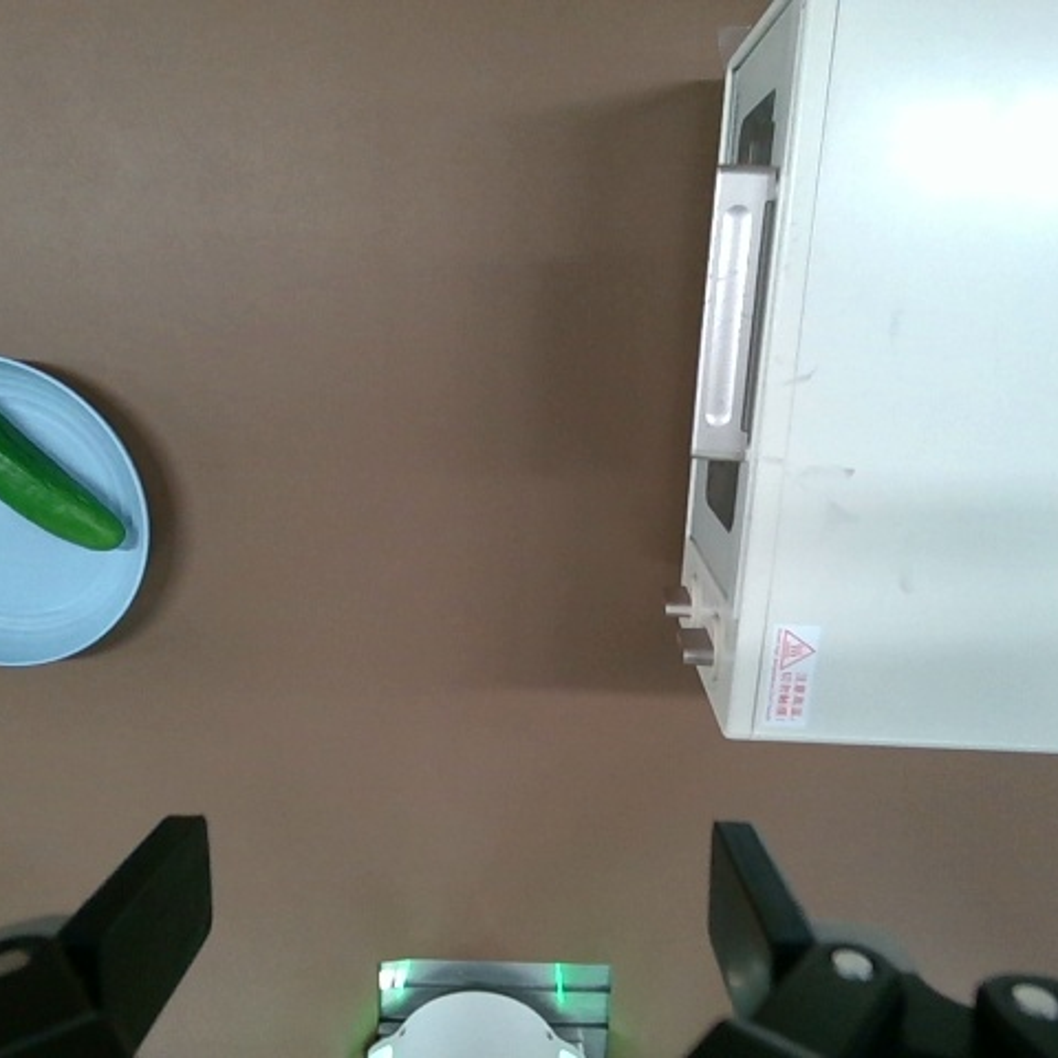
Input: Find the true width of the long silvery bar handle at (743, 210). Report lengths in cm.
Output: 2.5 cm
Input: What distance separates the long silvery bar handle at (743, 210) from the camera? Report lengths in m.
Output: 0.382 m
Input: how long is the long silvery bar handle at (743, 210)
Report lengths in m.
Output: 0.132 m
